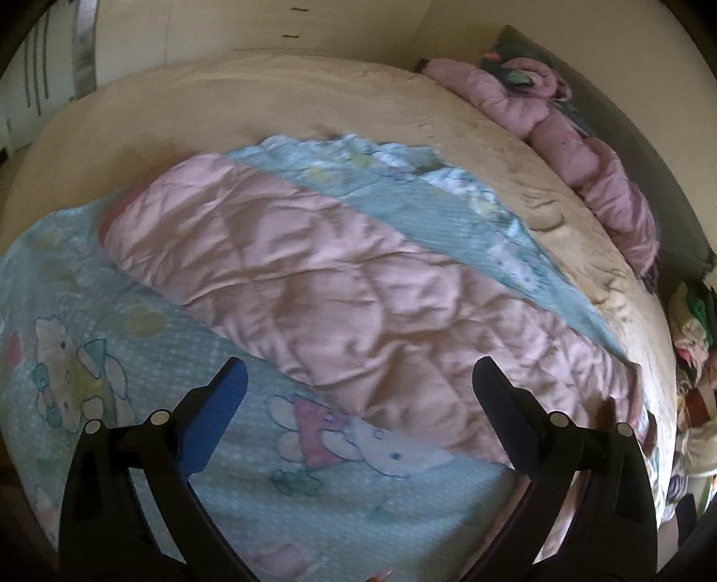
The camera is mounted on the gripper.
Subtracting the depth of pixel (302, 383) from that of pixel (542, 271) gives 146 millimetres.
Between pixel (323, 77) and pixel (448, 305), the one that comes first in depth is pixel (448, 305).
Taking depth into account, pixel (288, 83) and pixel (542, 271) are 561 millimetres apart.
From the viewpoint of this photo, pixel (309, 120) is 361 millimetres away.
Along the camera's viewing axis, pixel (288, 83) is 432 millimetres out.
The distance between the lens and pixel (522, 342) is 206 millimetres.
